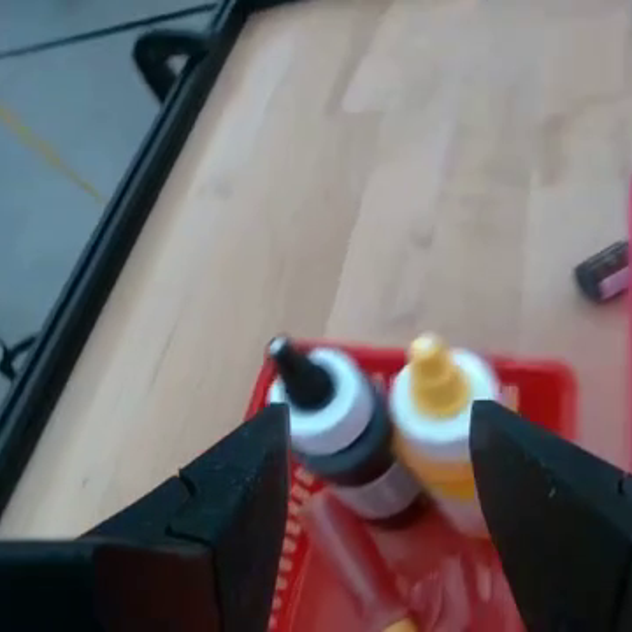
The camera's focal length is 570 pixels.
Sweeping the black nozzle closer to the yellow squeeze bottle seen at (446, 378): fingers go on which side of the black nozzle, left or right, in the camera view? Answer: Left.
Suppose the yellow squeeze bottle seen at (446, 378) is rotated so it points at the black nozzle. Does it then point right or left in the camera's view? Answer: Left.
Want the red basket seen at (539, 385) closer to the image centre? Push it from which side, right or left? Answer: Right.
